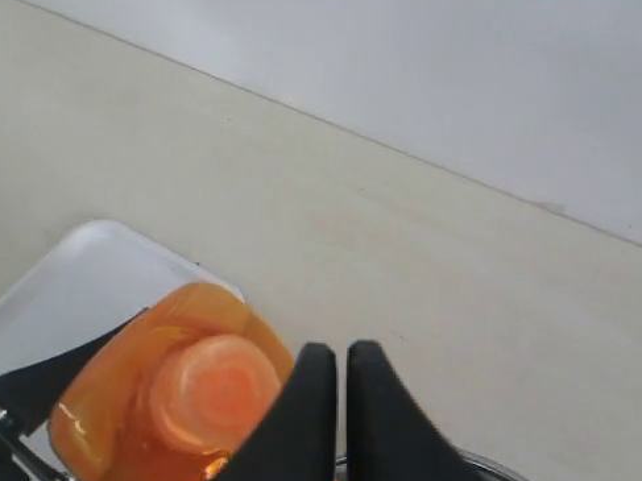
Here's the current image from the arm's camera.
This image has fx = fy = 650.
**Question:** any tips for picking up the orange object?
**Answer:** grip it gently but firmly around its sides, since the smooth surface could be slippery.

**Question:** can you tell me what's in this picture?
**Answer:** a shiny orange object with a round part sits over a white tray on a pale surface, with dark gripper fingers at the bottom and a dark round rim partly in view.

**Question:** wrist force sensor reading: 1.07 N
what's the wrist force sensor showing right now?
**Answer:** 1.07 N

**Question:** Camera-to-tray near (71, 295) range in mm? No need to be exact.
**Answer:** 541 millimetres.

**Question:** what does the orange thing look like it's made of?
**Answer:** it looks like shiny, somewhat see-through plastic.

